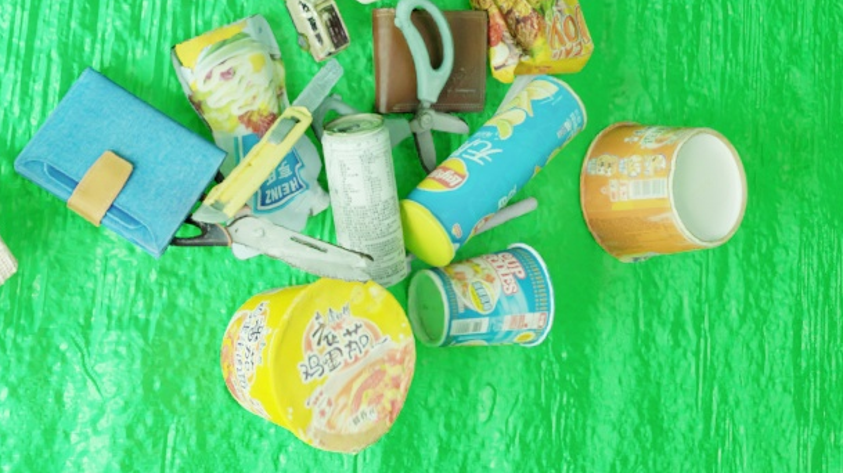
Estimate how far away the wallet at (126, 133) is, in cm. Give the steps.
Edge pixels: (49, 114), (194, 205)
Physical size ≈ 13.2 cm
Size in pixels = √((194 − 49)² + (205 − 114)²) = 171 px
Focal length ≈ 1270 px
Distance = focal length × physical size ÷ size in pixels = 1270 × 13.2 ÷ 171 = 98.0 cm
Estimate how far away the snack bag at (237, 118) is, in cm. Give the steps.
Edge pixels: (216, 27), (293, 230)
Physical size ≈ 18.3 cm
Size in pixels = √((293 − 216)² + (230 − 27)²) = 217 px
Distance = focal length × physical size ÷ size in pixels = 1270 × 18.3 ÷ 217 = 107.1 cm
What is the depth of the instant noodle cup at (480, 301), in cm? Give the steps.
Edge pixels: (407, 295), (554, 295)
Physical size ≈ 13.5 cm
Size in pixels = 554 − 407 = 147 px
Distance = focal length × physical size ÷ size in pixels = 1270 × 13.5 ÷ 147 = 116.6 cm
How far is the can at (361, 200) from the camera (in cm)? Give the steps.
Edge pixels: (353, 113), (378, 284)
Physical size ≈ 15.0 cm
Size in pixels = √((378 − 353)² + (284 − 113)²) = 173 px
Distance = focal length × physical size ÷ size in pixels = 1270 × 15.0 ÷ 173 = 110.1 cm
